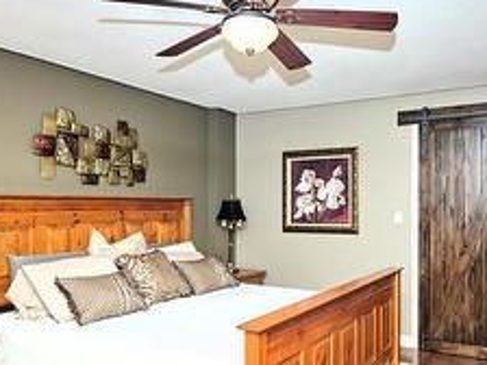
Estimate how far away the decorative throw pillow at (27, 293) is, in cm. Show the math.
Opposite edges: (17, 269), (40, 318)
Physical size: about 33.3 cm
Size in pixels = sqrt((40 - 17)^2 + (318 - 269)^2) = 54 px
Focal length: about 470 px
Distance = focal length * physical size / size in pixels = 470 * 33.3 / 54 = 289.8 cm
